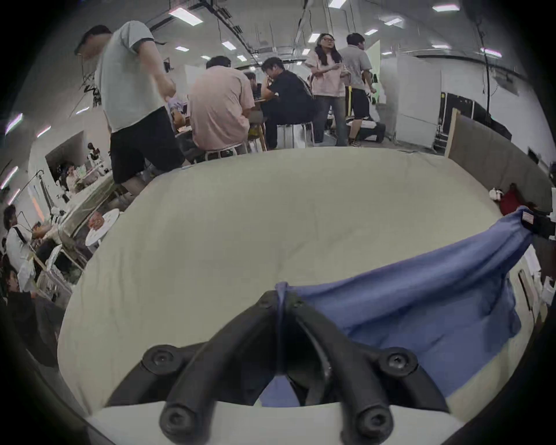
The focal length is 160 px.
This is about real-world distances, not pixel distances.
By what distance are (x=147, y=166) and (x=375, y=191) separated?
166.5cm

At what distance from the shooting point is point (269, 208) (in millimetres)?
440

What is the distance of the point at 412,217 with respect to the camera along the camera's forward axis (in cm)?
35.3

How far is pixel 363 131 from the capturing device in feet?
7.340

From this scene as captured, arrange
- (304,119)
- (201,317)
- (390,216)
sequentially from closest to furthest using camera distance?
1. (201,317)
2. (390,216)
3. (304,119)

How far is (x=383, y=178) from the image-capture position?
1.675 ft

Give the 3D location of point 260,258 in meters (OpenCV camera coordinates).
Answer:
(-0.036, 0.071, 0.322)

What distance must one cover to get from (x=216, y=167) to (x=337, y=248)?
26.45 inches

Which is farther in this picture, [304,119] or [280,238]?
[304,119]

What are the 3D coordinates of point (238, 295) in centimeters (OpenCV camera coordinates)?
(-7.0, 12.7, 26.6)

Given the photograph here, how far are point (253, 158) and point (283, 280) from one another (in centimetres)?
63.0

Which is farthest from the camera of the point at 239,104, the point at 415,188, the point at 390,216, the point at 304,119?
the point at 304,119

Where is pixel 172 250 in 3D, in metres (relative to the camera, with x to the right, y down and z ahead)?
(-0.268, 0.070, 0.361)

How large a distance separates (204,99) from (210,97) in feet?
0.143

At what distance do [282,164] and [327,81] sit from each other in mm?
1738

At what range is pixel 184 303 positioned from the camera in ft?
0.837

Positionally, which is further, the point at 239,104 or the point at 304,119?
the point at 304,119

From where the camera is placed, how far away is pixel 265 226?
391 millimetres

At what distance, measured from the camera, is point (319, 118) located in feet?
5.501

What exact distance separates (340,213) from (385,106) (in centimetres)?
353.6

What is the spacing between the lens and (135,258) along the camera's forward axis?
348 mm

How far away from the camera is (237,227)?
0.399 meters
